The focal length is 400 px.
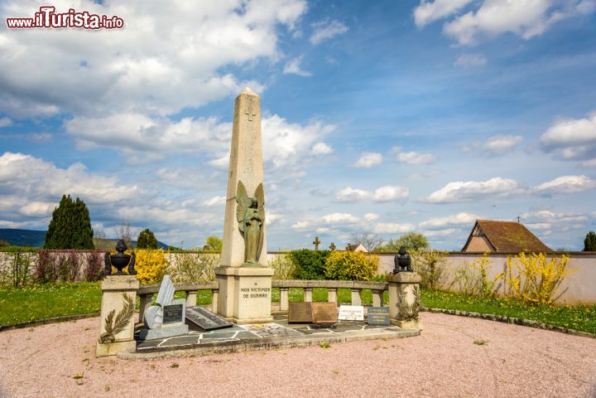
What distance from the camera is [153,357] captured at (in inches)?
253

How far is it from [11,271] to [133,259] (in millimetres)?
15999

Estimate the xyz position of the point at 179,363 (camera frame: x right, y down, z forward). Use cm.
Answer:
(-183, 253, 621)

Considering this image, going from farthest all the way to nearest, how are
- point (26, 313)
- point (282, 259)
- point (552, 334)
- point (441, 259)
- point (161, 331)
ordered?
point (282, 259) > point (441, 259) > point (26, 313) > point (552, 334) > point (161, 331)

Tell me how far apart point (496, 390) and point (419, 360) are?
1479mm

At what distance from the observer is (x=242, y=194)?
9.55 meters

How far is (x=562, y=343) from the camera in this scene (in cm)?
818

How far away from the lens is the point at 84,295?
1485cm

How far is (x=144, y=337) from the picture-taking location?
756cm

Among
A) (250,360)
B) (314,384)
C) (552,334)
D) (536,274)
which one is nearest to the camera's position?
(314,384)

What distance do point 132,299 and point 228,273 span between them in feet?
8.77

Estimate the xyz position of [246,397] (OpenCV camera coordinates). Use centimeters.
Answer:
(-62, 238, 484)

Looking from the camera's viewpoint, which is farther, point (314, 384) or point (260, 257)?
point (260, 257)

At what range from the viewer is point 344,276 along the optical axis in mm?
20656

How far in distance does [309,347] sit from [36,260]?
59.1 ft

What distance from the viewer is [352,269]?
20531 millimetres

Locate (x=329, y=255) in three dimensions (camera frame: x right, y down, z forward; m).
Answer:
(1.71, 3.05, 21.67)

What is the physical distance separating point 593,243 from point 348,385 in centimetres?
3797

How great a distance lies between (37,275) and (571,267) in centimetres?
2320

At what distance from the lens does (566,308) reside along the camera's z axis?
13.3 metres

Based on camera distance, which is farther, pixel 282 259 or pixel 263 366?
pixel 282 259

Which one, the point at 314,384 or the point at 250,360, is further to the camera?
the point at 250,360

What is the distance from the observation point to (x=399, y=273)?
905 centimetres
